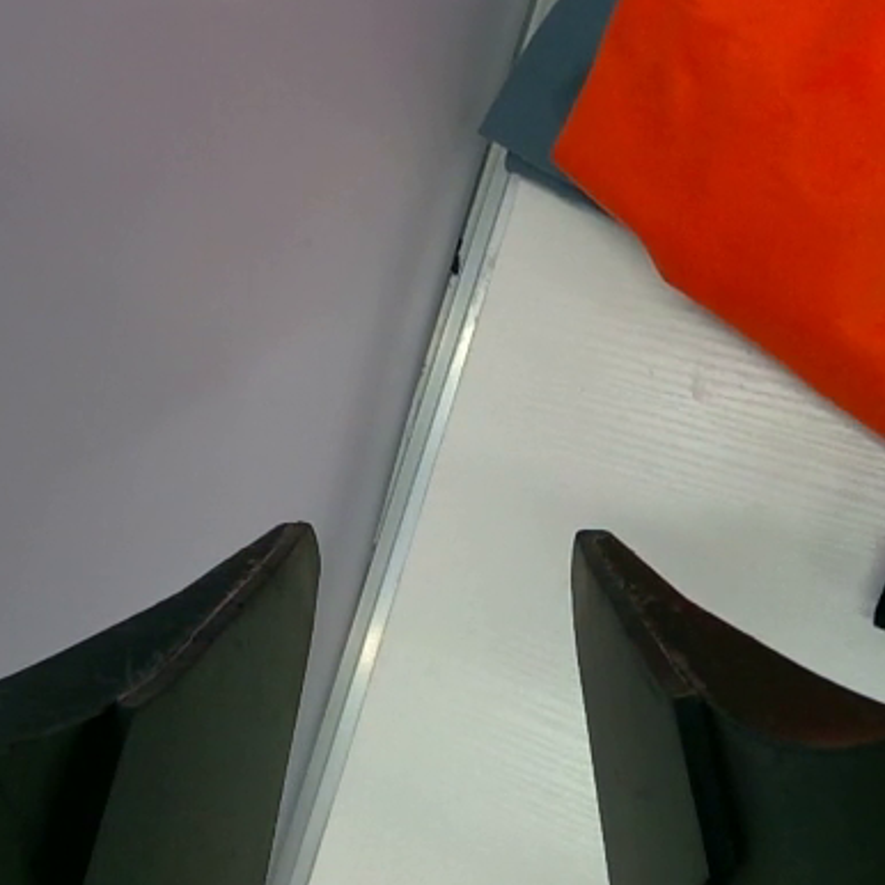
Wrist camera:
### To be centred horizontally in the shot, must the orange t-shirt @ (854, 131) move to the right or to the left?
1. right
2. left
2

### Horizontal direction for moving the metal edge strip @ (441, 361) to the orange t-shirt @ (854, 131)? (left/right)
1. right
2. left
1

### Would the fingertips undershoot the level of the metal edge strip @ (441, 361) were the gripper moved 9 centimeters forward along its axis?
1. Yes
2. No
1

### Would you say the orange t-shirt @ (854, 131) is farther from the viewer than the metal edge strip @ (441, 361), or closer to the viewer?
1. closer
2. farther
1

